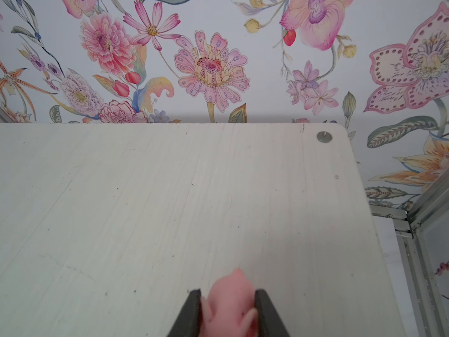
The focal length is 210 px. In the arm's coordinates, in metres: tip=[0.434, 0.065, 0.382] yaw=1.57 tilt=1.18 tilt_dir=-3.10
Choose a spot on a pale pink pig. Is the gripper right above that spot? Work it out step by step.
Pale pink pig: pixel (228, 329)
Where the gripper would land: (223, 301)
Offset right in the image ≈ 0.003 m
Offset up in the image ≈ -0.012 m
Image right, in the arm's axes = (cos(yaw), sin(yaw)) = (cos(1.57), sin(1.57)) = (0.001, 1.000)
Image up, in the arm's axes = (-sin(yaw), cos(yaw)) = (-1.000, 0.001)
Move = offset right × image right + offset up × image up = 0.003 × (0.001, 1.000) + (-0.012) × (-1.000, 0.001) = (0.012, 0.003) m
New position = tip + move = (0.434, 0.065) + (0.012, 0.003) = (0.446, 0.068) m
Distance to move = √(0.012² + 0.003²) = 0.012 m
Lined up (within 0.02 m)? 0.012 < 0.02, so yes
